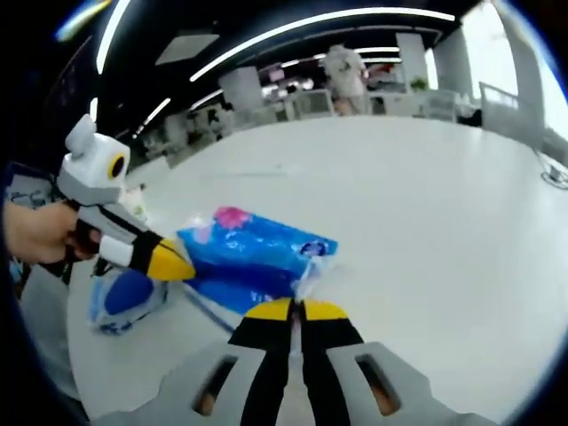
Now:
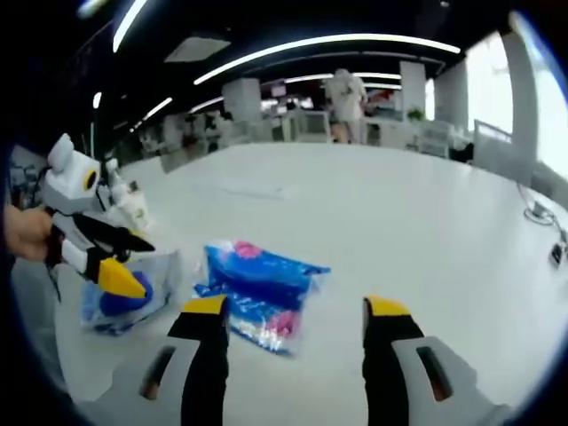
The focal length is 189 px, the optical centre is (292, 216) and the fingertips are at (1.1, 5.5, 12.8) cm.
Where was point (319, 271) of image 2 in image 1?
[323, 249]
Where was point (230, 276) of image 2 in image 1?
[211, 262]
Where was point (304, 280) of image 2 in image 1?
[300, 263]
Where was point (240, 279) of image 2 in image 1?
[223, 264]
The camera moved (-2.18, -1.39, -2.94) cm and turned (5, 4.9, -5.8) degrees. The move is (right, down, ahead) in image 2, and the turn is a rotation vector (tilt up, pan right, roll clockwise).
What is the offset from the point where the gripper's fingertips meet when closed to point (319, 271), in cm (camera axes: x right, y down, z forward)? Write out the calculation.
Match in image 1: (323, 249)
Lens distortion: too large to triangulate
Estimated depth: about 19.7 cm
Right of the camera: about 2.9 cm
Down from the camera: about 5.9 cm
Offset = (right, down, depth) - fingertips = (2.9, 5.9, 19.7) - (1.1, 5.5, 12.8) = (1.8, 0.4, 6.9) cm
Would the fingertips close on that exact spot? no
